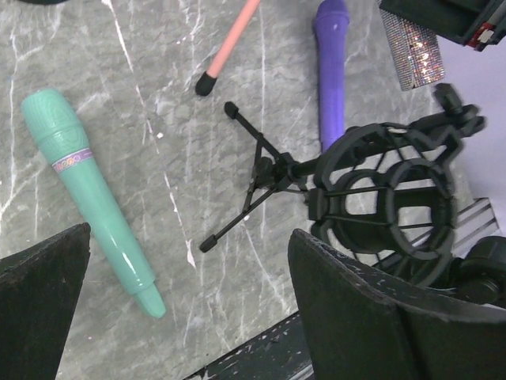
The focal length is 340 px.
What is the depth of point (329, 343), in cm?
10.1
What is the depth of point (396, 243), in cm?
16.7
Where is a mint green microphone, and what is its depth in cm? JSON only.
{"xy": [53, 122], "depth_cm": 29.3}
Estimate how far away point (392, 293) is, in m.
0.08
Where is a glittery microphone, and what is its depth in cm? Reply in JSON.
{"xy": [332, 17], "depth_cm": 48.4}
